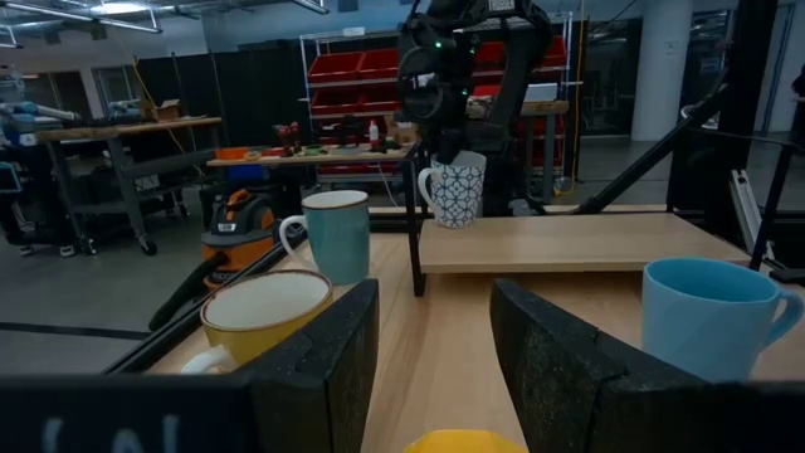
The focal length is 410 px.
### Gust hitting the yellow mug at (258,310) on its centre-facing side: would it move right or left in the photo?
left

### If the pale teal mug at (702,346) drifted to the left in the image, would it gain clearance from the yellow mug at (258,310)?
no

### If only the pale teal mug at (702,346) can be moved, which way, left or right, should it go in the camera image to line up with the gripper?
left

